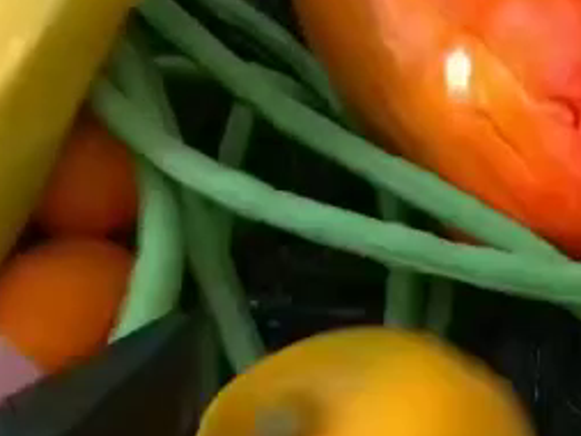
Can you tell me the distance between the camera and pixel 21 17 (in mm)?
124

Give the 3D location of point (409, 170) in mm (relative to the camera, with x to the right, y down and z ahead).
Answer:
(22, -9, 135)

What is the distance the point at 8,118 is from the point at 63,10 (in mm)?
20

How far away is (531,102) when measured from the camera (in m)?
0.123

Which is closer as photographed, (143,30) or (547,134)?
(547,134)

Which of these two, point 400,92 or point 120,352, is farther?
point 400,92

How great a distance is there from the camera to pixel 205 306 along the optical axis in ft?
0.467

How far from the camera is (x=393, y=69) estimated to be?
0.134m

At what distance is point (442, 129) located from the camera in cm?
13.2

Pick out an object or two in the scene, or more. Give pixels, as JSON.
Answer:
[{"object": "beans", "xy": [389, 219]}]

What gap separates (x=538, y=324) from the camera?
0.524 feet

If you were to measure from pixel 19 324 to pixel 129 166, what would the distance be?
34 mm

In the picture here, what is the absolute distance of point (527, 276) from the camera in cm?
12.2

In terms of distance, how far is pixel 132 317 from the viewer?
0.129 meters

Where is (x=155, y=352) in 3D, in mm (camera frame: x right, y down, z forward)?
(-16, 16, 91)

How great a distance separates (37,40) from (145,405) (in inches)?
2.66

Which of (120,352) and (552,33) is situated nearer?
(120,352)

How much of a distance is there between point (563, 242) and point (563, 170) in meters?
0.013
